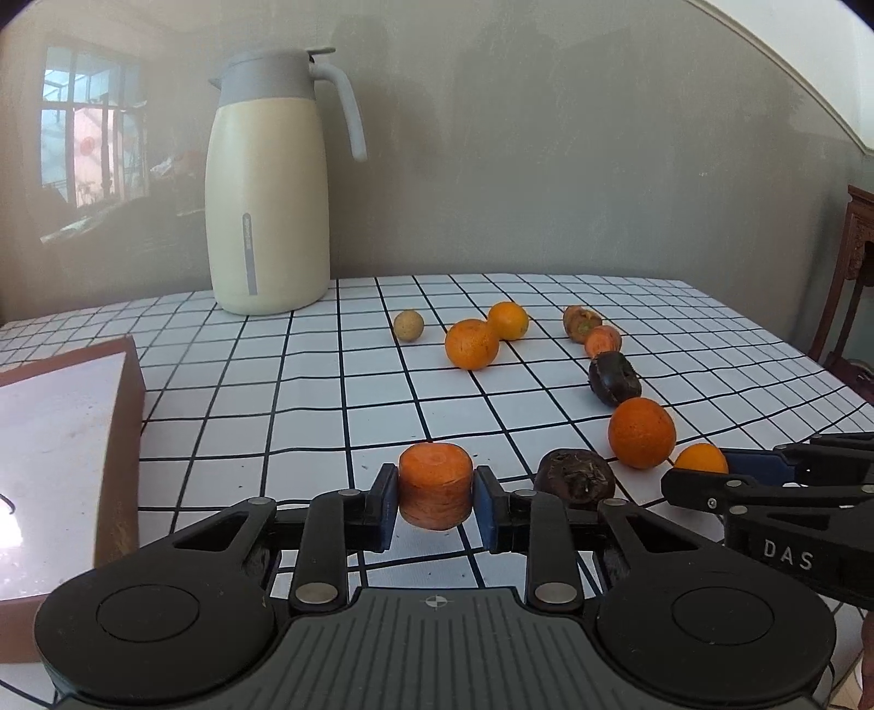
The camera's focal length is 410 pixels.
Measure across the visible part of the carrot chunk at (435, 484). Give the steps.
True size ~ 3.2 cm
Endpoints: (435, 442), (435, 530)
Apparent size = 530 - 442 = 88 px
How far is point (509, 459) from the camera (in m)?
0.223
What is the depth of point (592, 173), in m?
0.509
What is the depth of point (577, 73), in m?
0.427
